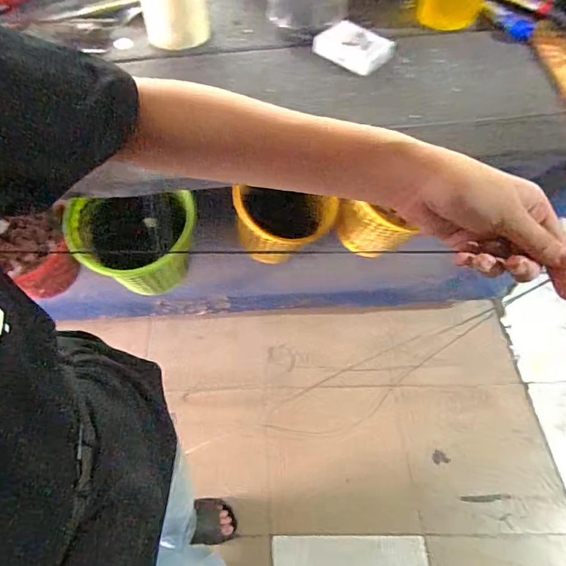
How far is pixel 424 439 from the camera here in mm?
1475

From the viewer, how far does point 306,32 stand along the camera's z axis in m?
0.677

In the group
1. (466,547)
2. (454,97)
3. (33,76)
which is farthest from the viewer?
(466,547)

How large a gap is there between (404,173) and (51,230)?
86.6 centimetres

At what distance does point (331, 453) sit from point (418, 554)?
0.343 m

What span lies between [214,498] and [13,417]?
108.4 cm

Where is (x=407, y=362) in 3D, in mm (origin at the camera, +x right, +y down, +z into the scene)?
(426, 274, 1595)

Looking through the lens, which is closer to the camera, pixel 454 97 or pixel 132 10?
pixel 454 97

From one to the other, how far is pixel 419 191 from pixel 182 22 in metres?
0.559

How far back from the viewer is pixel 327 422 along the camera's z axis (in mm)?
1501

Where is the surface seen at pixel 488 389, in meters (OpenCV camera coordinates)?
(0.682, 0.355, 1.565)

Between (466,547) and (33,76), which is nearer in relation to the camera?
(33,76)

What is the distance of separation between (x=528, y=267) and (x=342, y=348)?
1352 mm

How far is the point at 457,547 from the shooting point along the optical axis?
51.74 inches

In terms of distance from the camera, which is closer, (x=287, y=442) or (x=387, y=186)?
(x=387, y=186)

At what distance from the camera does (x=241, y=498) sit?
1.335 m

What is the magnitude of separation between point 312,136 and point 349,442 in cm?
132.7

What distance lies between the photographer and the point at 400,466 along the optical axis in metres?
1.438

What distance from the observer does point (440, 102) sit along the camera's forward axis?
618 millimetres

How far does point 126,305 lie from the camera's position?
4.661ft

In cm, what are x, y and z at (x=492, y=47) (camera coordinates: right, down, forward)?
(31.1, -35.5, 67.8)

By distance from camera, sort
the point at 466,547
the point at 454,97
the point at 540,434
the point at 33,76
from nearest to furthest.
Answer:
1. the point at 33,76
2. the point at 454,97
3. the point at 466,547
4. the point at 540,434

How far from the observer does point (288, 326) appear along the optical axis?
1684mm
